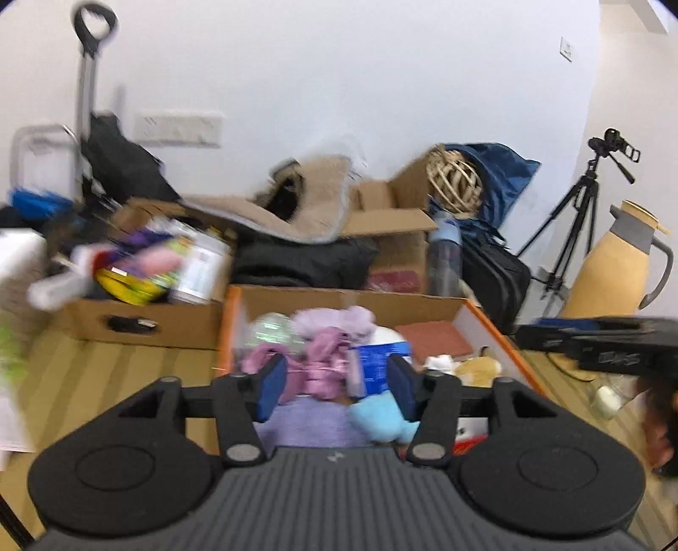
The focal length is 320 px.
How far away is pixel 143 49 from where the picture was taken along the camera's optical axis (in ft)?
1.80

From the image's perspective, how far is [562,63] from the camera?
0.76m

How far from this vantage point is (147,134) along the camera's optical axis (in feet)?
2.23

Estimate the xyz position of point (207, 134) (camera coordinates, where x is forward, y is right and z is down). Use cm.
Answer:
(72.9, -34.9, -39.8)

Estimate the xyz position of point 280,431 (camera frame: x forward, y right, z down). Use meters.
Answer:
(0.229, -0.045, 0.118)

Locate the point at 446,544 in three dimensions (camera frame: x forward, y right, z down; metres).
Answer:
(0.035, 0.017, 0.042)

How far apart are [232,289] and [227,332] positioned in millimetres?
74

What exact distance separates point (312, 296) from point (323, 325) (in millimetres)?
48

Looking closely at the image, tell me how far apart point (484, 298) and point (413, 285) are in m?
0.14

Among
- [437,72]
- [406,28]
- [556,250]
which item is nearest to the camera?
[406,28]

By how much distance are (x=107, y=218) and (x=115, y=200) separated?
0.359 ft

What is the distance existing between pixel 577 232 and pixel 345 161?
799 millimetres

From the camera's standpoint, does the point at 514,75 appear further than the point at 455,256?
Yes

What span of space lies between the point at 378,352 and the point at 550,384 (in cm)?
31.6

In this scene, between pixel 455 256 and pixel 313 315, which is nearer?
pixel 313 315

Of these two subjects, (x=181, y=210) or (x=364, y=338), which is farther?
(x=181, y=210)

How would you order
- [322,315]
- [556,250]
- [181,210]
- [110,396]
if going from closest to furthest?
[110,396] < [322,315] < [181,210] < [556,250]

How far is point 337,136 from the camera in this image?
2.640ft

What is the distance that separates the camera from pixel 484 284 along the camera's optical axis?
21.25 inches

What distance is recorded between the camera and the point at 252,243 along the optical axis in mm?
467

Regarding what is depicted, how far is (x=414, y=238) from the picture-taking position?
0.58m

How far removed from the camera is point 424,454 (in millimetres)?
59

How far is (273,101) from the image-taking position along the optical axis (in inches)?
28.50
